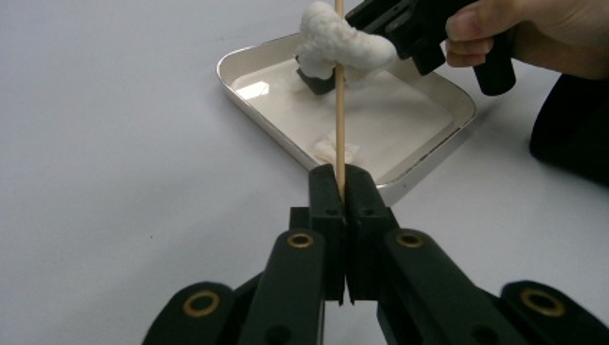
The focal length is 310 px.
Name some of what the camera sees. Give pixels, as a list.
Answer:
- thin wooden skewer (341, 108)

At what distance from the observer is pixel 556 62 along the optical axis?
8.18 inches

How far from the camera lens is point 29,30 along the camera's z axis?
24.1 centimetres

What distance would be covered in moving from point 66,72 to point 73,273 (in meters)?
0.16

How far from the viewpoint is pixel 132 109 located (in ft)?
0.66

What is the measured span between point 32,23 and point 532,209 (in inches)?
15.43

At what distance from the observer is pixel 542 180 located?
213 mm

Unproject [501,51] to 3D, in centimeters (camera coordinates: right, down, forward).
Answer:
(13.6, -8.4, 21.4)

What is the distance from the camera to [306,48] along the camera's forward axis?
4.09 inches

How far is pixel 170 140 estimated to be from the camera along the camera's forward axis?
188 mm

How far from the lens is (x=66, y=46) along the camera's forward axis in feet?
0.77

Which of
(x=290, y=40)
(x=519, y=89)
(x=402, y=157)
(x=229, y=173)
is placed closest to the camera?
(x=229, y=173)

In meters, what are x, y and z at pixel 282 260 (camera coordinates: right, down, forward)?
(-0.005, 0.018, 0.064)

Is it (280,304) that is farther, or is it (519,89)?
(519,89)

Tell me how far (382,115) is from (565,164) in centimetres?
13.5

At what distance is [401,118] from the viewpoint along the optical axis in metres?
0.23

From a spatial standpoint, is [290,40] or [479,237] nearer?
[479,237]

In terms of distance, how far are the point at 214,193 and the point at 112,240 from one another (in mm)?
52
